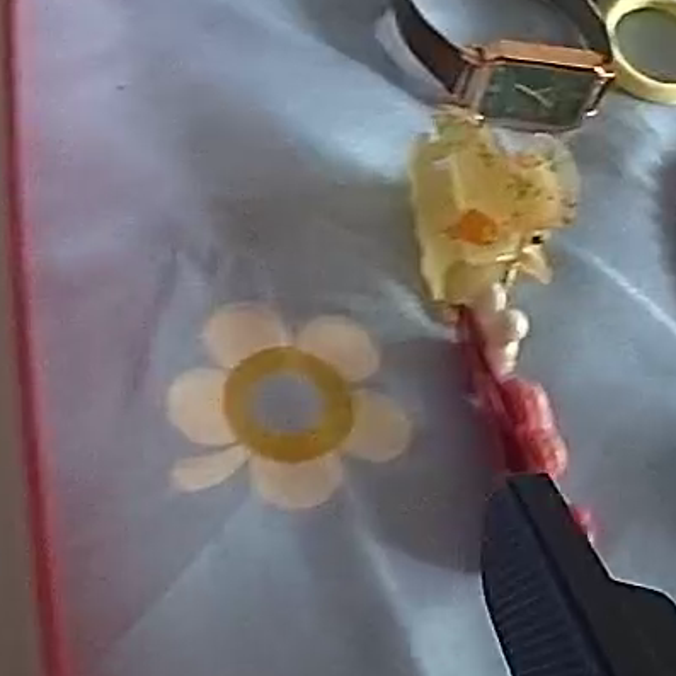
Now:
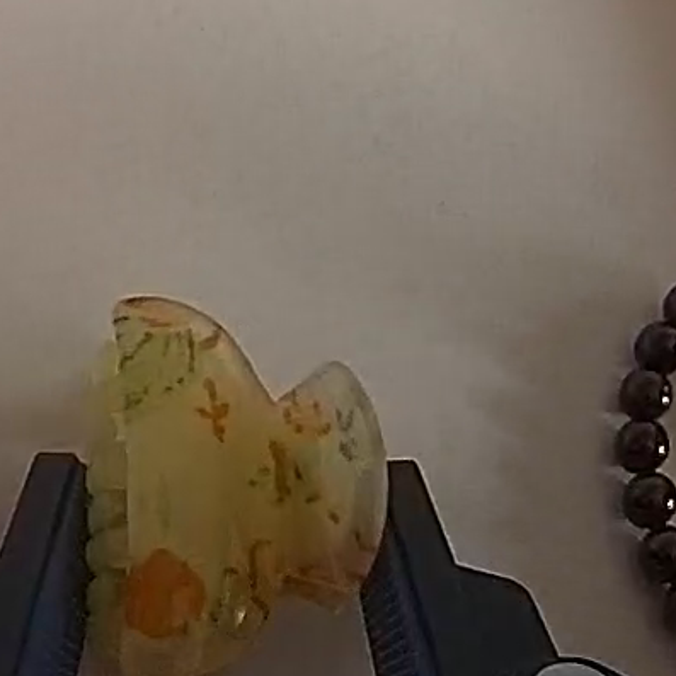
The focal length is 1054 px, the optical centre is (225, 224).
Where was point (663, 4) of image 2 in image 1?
out of view
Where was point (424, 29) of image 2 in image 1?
out of view
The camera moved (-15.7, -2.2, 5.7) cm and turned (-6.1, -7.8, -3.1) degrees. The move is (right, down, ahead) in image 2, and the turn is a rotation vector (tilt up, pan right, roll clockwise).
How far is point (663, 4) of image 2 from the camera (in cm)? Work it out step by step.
Match in image 1: out of view, so can't triangulate
Estimated depth ≈ 17.4 cm
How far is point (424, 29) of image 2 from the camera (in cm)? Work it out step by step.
Match in image 1: out of view, so can't triangulate
Estimated depth ≈ 16.7 cm
